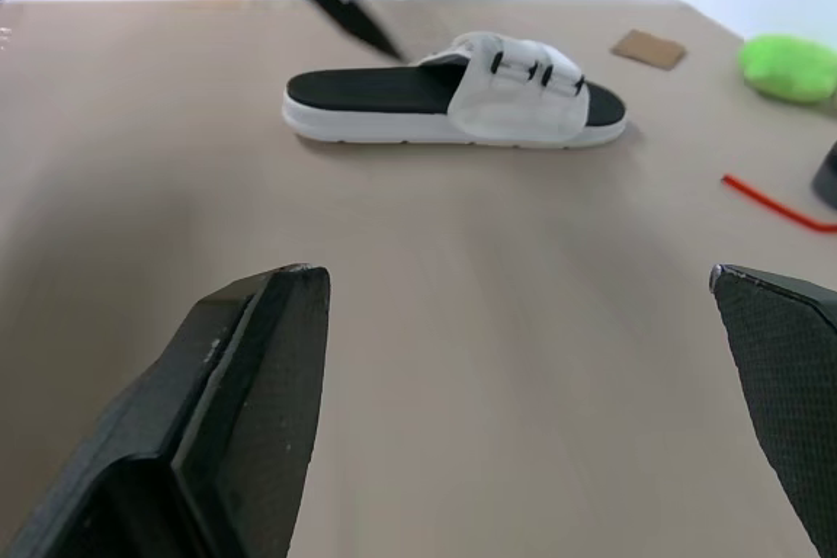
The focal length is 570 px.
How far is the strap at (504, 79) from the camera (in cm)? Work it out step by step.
Real size ≈ 6.9 cm
Endpoints: (498, 140), (509, 37)
Apparent size = √((509 - 498)² + (140 - 37)²) = 104 px
Distance = focal length · real size / apparent size = 570 · 6.9 / 104 = 37.8 cm
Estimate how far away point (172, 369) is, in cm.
6.2
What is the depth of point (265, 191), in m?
0.35
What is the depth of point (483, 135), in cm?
39.6
